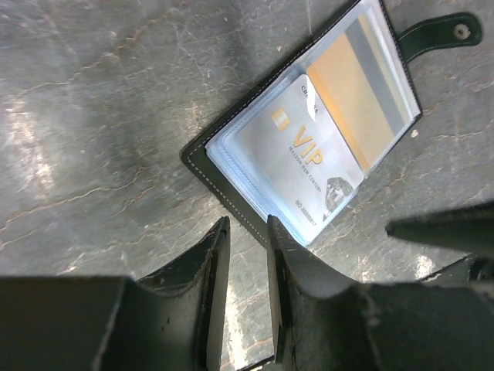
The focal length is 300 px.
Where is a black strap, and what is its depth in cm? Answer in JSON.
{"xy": [455, 30], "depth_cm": 17.9}
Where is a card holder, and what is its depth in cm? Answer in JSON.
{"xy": [304, 103], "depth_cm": 17.7}
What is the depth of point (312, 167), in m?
0.192
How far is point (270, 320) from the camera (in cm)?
22.3
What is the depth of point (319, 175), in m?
0.196
